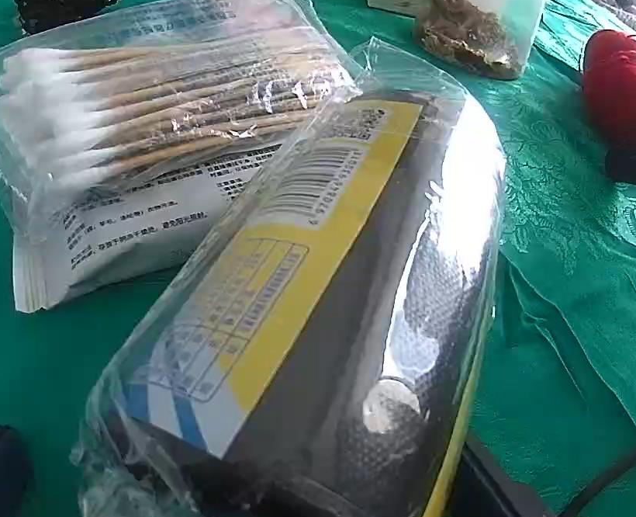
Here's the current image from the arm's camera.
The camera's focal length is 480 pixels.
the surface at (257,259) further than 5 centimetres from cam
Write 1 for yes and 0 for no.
1

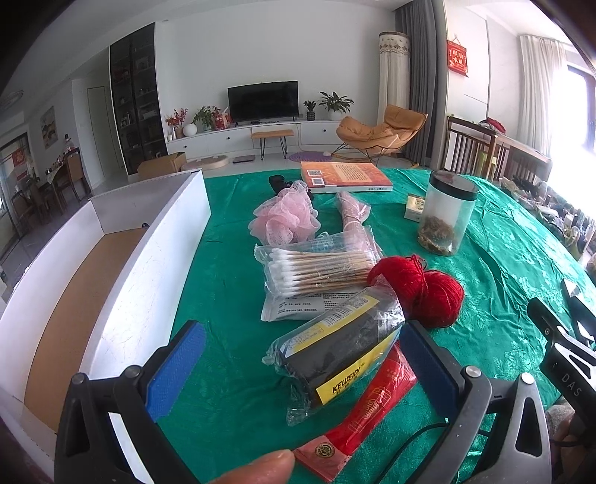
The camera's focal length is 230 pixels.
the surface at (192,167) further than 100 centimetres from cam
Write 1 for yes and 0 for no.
1

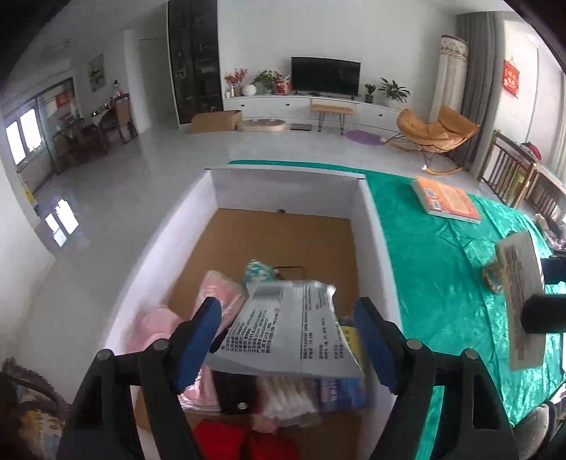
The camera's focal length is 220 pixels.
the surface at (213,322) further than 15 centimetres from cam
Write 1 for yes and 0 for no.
0

